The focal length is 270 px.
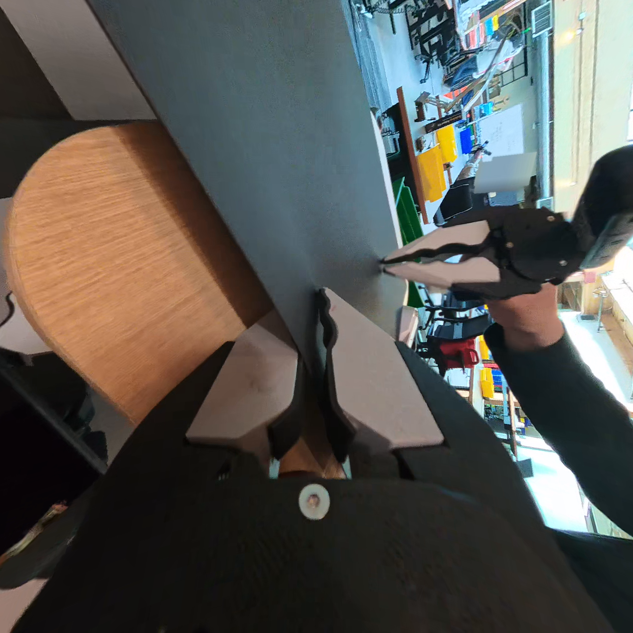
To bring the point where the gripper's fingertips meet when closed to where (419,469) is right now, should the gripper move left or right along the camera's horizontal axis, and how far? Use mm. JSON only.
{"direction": "right", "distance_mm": 23}

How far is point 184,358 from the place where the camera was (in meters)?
0.094

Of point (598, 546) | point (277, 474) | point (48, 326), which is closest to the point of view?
point (48, 326)

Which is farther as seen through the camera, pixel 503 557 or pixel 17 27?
pixel 17 27

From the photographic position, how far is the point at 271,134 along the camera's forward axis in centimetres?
12.1

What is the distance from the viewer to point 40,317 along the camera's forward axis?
6.7 centimetres

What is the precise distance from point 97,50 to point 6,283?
0.230 m

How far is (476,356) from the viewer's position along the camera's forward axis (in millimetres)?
2614

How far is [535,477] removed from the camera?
3.906m

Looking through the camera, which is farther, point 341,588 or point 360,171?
point 360,171

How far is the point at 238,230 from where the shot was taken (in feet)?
0.298

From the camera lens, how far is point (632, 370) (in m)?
4.493

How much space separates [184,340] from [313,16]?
0.225m

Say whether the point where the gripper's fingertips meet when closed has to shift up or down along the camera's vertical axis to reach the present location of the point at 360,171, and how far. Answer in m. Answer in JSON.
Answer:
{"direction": "up", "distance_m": 0.112}

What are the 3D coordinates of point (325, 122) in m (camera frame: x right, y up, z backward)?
(0.006, 0.130, -0.178)

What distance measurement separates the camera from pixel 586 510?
3.522m

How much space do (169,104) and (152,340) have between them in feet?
0.228

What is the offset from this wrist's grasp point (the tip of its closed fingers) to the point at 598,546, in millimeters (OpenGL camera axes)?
(363, -311, -189)

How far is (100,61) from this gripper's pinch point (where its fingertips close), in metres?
0.312

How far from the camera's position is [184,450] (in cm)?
6.2

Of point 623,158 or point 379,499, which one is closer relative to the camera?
point 379,499

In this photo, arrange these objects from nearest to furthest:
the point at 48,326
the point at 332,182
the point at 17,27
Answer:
the point at 48,326, the point at 332,182, the point at 17,27

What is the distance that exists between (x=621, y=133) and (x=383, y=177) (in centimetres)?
780.7

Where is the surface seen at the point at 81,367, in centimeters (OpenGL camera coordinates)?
(-6.4, -1.4, -7.3)

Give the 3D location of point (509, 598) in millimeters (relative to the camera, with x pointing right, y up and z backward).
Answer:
(29, -42, -39)

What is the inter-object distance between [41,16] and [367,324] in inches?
14.25

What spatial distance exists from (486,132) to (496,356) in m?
6.134
